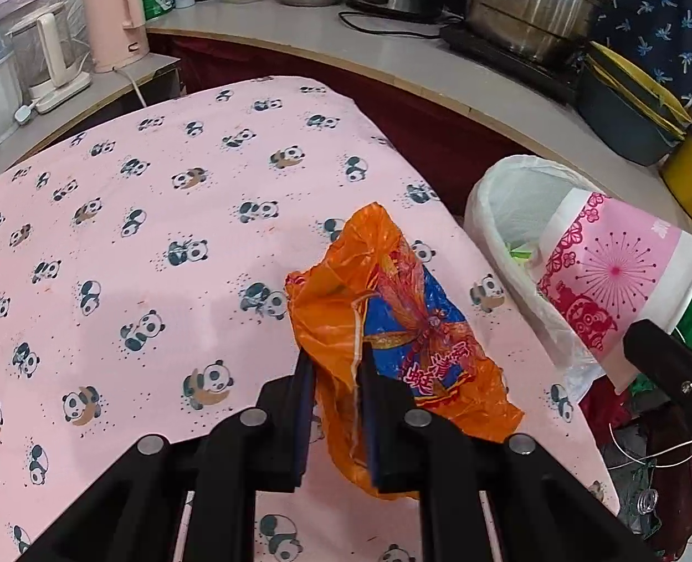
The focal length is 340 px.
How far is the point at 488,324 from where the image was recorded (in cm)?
24.3

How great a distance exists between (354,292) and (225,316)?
0.471 feet

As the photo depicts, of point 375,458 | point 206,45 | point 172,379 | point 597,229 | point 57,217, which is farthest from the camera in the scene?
point 206,45

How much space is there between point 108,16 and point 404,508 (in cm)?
91.3

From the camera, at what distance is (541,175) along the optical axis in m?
0.366

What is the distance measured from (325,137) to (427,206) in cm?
13.7

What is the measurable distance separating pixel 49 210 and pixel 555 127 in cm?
68.2

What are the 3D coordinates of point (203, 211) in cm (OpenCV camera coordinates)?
(-12.7, -6.1, 28.1)

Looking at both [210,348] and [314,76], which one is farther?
[314,76]

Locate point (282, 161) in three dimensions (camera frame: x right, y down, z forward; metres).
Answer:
(-0.064, -0.119, 0.323)

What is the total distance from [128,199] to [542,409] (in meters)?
0.408

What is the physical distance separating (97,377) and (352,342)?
8.14 inches

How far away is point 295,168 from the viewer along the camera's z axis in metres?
0.319

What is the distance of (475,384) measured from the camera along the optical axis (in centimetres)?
14.1

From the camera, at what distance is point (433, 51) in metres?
0.500

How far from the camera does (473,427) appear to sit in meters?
0.129

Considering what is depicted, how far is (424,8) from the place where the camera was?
0.590 meters

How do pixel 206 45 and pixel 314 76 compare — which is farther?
pixel 206 45

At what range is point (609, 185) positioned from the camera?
0.346m

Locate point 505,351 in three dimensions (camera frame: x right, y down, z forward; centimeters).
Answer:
(12.0, 5.4, 23.2)

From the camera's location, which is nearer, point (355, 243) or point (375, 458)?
point (375, 458)

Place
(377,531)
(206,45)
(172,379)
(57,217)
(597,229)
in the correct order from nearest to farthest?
1. (597,229)
2. (377,531)
3. (172,379)
4. (57,217)
5. (206,45)

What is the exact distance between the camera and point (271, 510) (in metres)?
0.166
